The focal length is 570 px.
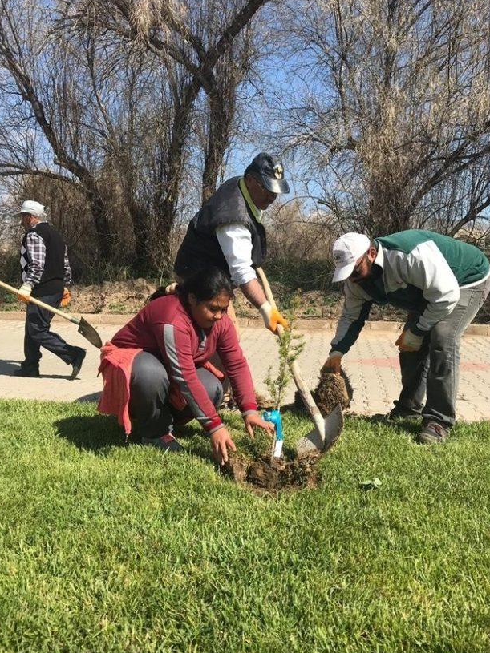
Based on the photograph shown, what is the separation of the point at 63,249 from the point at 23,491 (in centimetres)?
413

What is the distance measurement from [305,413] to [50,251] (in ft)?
11.6

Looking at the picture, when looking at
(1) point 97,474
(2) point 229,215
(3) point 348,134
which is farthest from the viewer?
(3) point 348,134

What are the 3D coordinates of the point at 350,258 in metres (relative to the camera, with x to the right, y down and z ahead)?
(0.67, -0.43, 3.59)

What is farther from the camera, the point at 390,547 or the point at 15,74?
the point at 15,74

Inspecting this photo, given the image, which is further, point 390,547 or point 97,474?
point 97,474

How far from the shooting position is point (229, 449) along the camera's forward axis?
3.20 meters

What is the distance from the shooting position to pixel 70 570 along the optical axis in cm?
220

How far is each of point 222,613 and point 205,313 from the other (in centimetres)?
174

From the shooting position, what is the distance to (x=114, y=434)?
3880mm

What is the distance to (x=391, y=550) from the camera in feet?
7.74

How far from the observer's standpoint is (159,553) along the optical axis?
232 cm

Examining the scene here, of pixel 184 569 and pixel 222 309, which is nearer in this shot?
pixel 184 569

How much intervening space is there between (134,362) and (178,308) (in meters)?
0.43

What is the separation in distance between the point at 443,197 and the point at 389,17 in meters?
3.54

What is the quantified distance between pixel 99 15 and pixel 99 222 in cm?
398

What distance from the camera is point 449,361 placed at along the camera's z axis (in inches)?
154

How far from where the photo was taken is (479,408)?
5171mm

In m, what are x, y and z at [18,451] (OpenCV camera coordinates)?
(-1.37, 0.76, 3.45)

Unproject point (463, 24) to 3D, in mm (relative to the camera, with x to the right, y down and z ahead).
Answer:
(3934, -5454, 10183)

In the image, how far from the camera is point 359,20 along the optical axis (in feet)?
34.7

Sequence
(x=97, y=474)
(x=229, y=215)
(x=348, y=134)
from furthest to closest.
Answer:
(x=348, y=134), (x=229, y=215), (x=97, y=474)

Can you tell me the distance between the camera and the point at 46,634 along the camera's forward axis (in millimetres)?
1865
